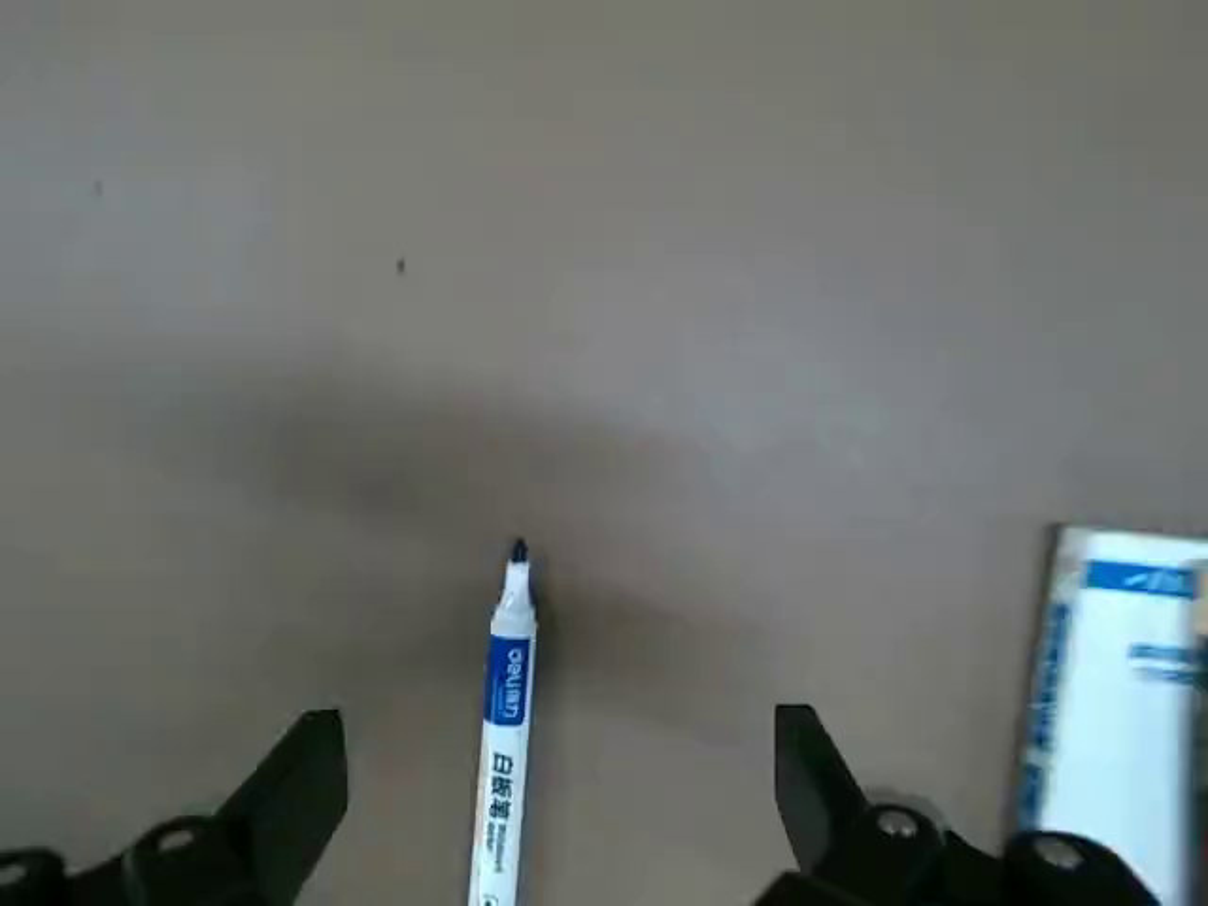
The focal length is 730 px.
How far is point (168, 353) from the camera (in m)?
0.240
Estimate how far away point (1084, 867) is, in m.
0.086
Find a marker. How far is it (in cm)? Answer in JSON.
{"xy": [504, 738], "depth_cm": 22.9}
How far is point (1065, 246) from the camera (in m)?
0.232
